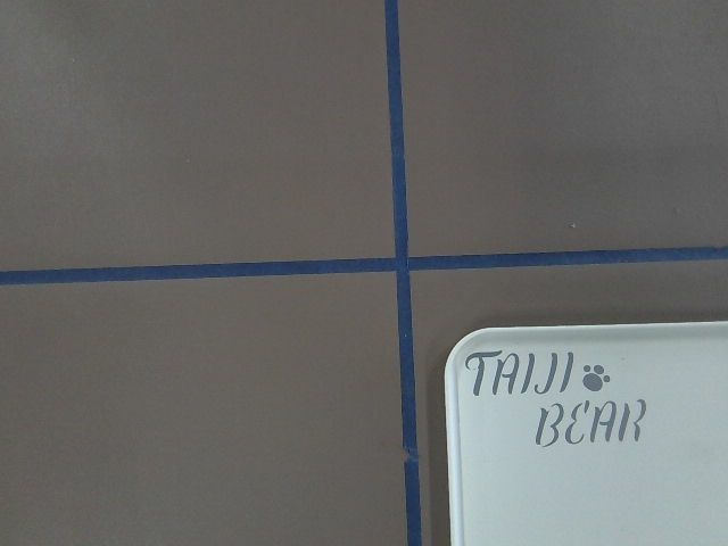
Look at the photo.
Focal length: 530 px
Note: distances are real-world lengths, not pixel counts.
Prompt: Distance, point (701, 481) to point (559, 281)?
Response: around 17.5 centimeters

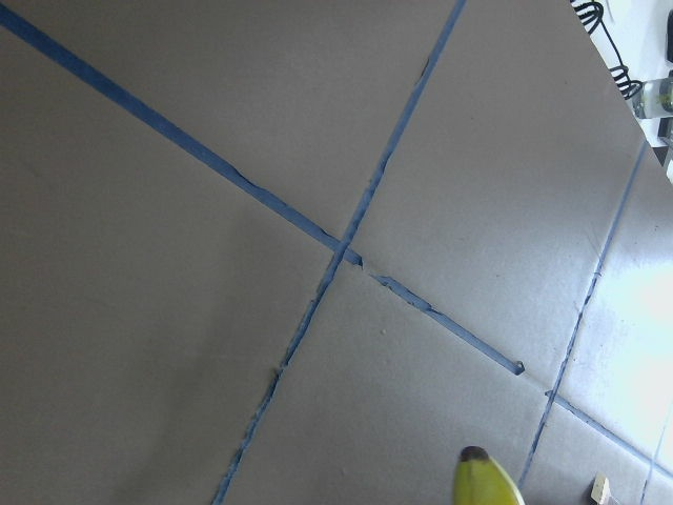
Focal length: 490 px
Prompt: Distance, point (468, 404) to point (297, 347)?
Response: around 23.3 centimeters

